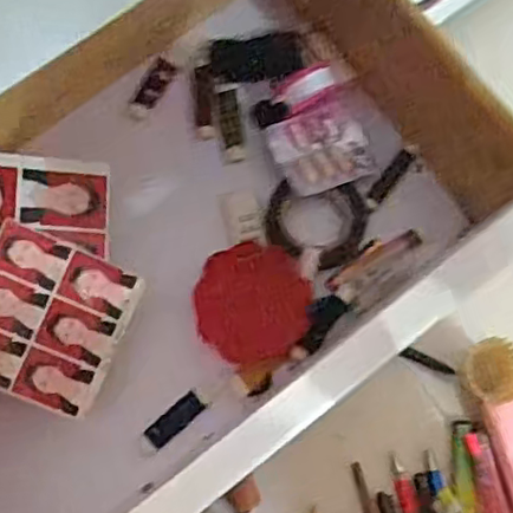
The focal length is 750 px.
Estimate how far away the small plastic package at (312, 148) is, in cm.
47.9
